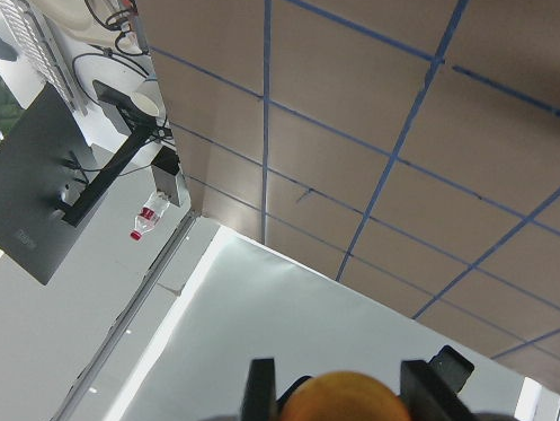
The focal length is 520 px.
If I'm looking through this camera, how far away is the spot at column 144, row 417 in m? The spot at column 144, row 417 sits about 2.41 meters away.
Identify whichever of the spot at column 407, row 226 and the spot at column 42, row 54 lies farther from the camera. It would be the spot at column 42, row 54.
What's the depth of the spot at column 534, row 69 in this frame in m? The spot at column 534, row 69 sits about 0.59 meters away.
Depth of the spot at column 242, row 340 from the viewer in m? Close to 2.49 meters.
